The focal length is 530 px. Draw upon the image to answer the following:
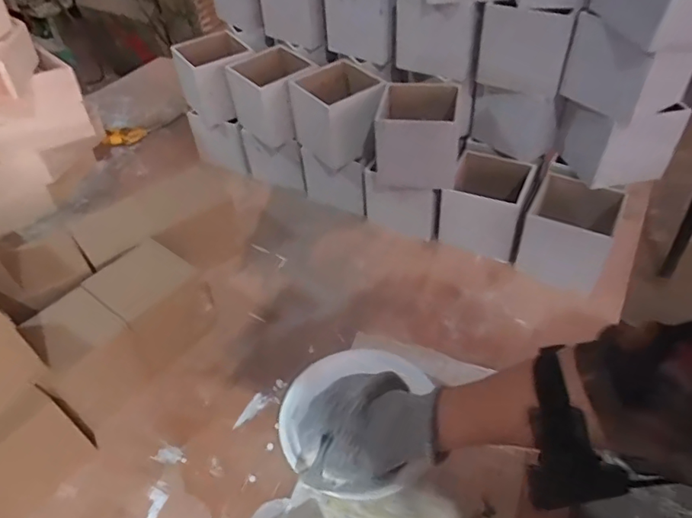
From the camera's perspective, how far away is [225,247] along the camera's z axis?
82.5cm

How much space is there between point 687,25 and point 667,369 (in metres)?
0.428

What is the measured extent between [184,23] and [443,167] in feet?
6.702

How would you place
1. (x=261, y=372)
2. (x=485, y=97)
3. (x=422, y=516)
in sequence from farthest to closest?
(x=485, y=97) → (x=261, y=372) → (x=422, y=516)

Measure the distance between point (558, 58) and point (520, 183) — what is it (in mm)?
180

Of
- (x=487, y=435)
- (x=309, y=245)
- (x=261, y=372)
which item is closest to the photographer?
(x=487, y=435)

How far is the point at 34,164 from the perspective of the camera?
88.4cm

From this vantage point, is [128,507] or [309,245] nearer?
[128,507]

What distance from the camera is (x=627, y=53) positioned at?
23.76 inches

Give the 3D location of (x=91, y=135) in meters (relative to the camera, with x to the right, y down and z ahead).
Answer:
(-0.443, -0.215, 0.919)

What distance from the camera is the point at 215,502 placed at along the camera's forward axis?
22.85 inches

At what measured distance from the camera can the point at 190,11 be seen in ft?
7.557

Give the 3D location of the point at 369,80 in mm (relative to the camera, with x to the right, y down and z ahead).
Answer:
(36, -277, 818)

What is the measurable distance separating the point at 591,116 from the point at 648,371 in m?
0.468

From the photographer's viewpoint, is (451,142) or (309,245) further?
(309,245)

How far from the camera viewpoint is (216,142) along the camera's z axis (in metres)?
0.981

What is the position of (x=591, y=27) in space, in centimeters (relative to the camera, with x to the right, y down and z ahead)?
(29.6, -27.9, 63.7)

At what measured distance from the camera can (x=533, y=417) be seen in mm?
381

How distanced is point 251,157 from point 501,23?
1.566 ft

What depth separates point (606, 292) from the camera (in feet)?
2.388

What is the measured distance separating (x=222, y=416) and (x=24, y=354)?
231 mm

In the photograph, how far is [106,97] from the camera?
1280 mm
